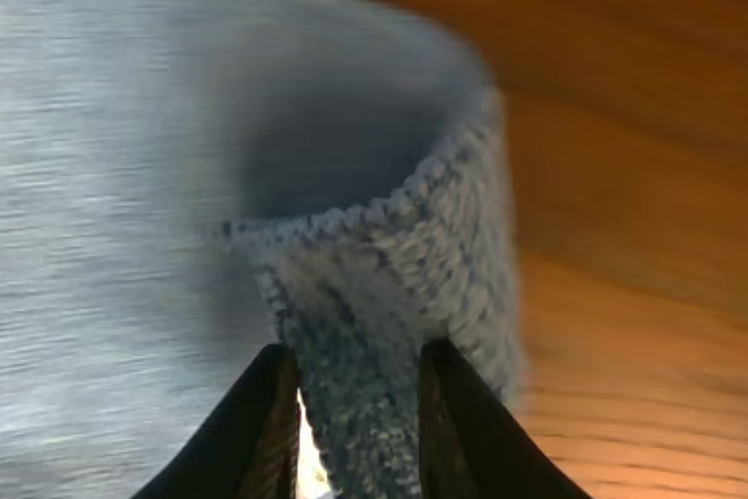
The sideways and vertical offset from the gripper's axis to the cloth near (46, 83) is 1.8 in left and 1.7 in up.
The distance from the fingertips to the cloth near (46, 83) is 2.5 in.
